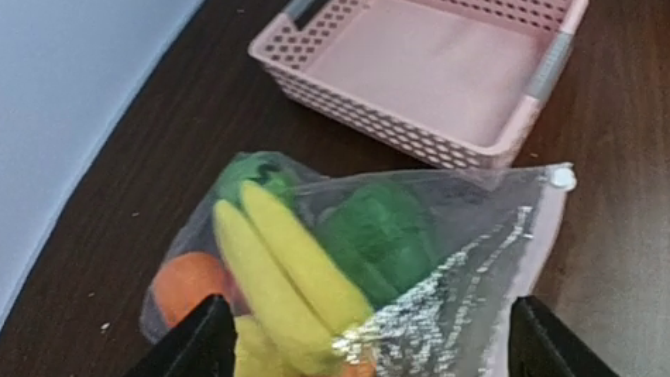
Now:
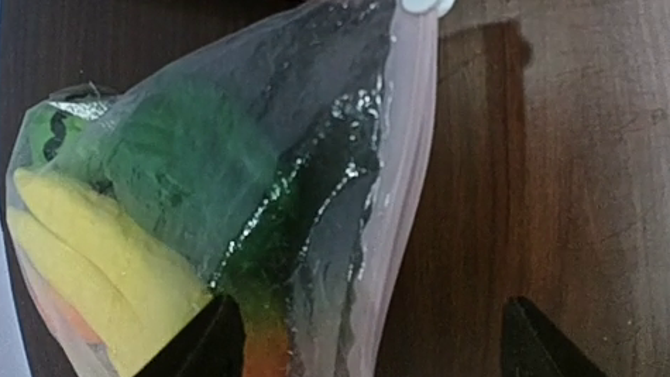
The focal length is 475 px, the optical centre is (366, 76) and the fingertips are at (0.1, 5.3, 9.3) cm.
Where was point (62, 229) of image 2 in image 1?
[267, 232]
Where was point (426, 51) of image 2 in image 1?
[557, 208]
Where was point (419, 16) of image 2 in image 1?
[558, 188]
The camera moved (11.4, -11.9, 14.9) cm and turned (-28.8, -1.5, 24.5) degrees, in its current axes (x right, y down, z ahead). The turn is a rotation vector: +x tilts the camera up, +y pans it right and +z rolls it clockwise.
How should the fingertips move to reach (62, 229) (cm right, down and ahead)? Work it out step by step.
In image 1: (267, 232)
Lens distortion: too large to triangulate
Depth by eye ≈ 19.9 cm
Right of the camera ≈ -15.4 cm
Down from the camera ≈ 7.7 cm
From the fingertips = (right, down, depth) − fingertips = (-15.4, 7.7, 19.9) − (0.1, 5.3, 9.3) = (-15.5, 2.4, 10.6) cm
Between the fingers? no
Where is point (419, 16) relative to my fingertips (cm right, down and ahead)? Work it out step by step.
In image 1: (558, 188)
Lens distortion: significant, but it mostly cancels in the depth
Corrected for the turn = (558, 188) rotated by (28.8, 1.5, -24.5) degrees = (561, -150)
Disparity in y = -150 − 16 = -166 px
Pixels from centre = -150 − 76 = -226 px
Depth = (focal length × move down − pixels from centre × move ahead) / disparity = (475 × (-11.9) − (-226) × 14.9) / (-166) = (-5652.5 − (-3367.4)) / (-166) = -2285.1 / (-166) = 13.8 cm
Right of the camera = (x − centre x) × depth / focal length = (419 − 366) × 13.8 / 475 = 1.5 cm
Down from the camera = (y − centre y) × depth / focal length = (16 − 76) × 13.8 / 475 = -1.7 cm
From the fingertips = (right, down, depth) − fingertips = (1.5, -1.7, 13.8) − (0.1, 5.3, 9.3) = (1.4, -7.0, 4.5) cm
Between the fingers? no
